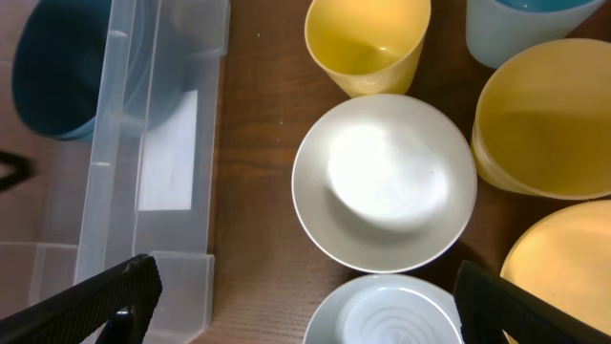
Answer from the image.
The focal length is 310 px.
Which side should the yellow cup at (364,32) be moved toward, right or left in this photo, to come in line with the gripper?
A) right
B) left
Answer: B)
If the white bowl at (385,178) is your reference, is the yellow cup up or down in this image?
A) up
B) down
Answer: A)
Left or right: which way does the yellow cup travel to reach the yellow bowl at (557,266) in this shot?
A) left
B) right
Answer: B)
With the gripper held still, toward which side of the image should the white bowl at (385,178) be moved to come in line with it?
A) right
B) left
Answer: B)
